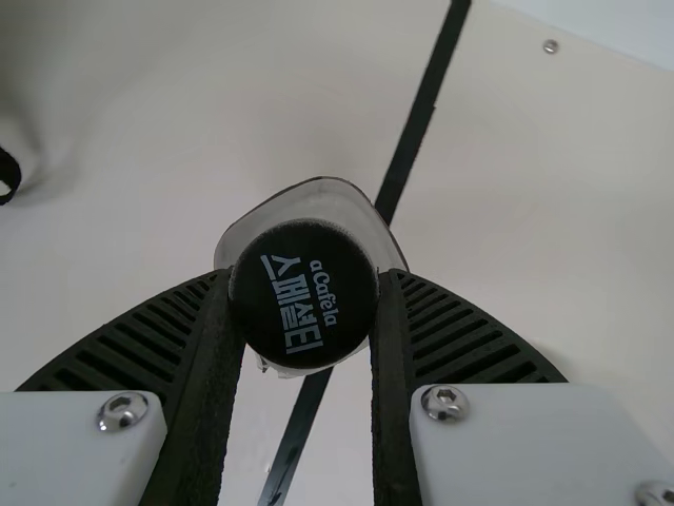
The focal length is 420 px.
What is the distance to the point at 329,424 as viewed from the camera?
32.0cm

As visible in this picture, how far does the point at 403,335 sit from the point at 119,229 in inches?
12.22

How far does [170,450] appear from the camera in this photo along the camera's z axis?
0.208 feet

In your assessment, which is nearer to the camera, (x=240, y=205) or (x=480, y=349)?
(x=480, y=349)

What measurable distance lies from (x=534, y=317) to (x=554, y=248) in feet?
0.200

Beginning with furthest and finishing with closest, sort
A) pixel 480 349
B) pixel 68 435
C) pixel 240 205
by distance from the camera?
pixel 240 205, pixel 480 349, pixel 68 435

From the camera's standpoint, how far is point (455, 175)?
13.74 inches

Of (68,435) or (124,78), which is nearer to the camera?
(68,435)

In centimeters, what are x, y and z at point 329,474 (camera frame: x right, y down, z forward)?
(-0.7, 17.1, 31.6)

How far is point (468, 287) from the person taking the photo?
338mm

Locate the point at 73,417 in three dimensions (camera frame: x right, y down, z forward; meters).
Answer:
(-0.039, 0.025, 0.061)

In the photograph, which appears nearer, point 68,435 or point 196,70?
point 68,435

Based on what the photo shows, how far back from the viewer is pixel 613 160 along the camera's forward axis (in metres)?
0.356

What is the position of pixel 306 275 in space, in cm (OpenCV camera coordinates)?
(-0.8, 0.6, 10.3)

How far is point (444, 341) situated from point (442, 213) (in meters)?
0.270

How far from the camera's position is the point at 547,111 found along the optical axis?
0.359 metres

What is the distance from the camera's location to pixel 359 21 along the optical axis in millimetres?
362

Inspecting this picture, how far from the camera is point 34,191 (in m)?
0.333

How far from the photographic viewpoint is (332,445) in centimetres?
31.9

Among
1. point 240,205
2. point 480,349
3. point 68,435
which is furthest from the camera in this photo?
point 240,205

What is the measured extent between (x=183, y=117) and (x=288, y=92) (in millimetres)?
90

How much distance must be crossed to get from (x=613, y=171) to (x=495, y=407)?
375 millimetres

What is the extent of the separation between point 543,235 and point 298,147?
219mm
